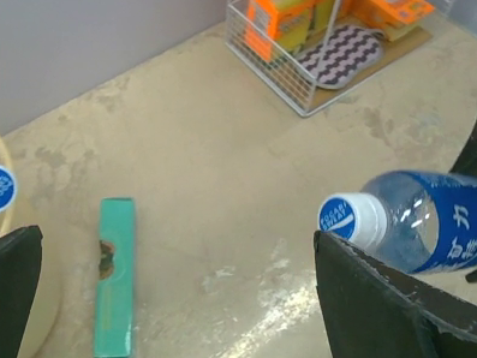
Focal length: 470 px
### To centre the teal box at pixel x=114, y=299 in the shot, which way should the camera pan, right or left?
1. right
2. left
2. left

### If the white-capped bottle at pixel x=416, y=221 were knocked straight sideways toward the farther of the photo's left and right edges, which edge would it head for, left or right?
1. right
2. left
2. left

